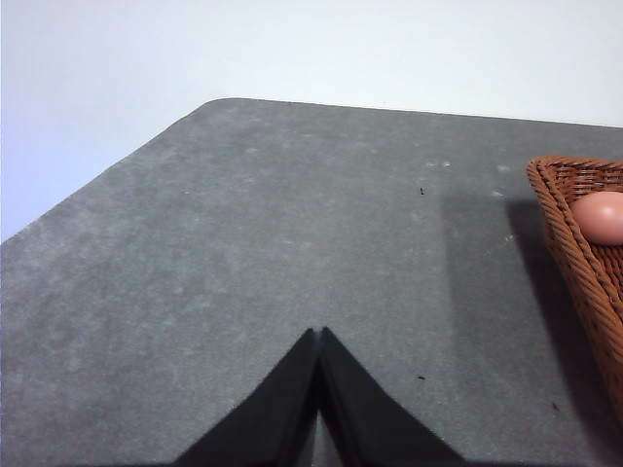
Prompt: Is distance camera to the surface at <5, 328> smaller than 0.4 m? Reply YES or NO.
Response: YES.

Prompt: How much extra depth does the surface at <433, 179> have over the surface at <538, 413>? Tell me briefly.
Response: The surface at <433, 179> sits 0.255 m further back.

Prompt: Distance of the surface at <128, 362> from the lens? Tell me briefly.
Response: Around 0.274 m.

Prompt: Give the depth of the surface at <431, 328> relative to the camera. Tell me briefly.
Response: 0.304 m, roughly.

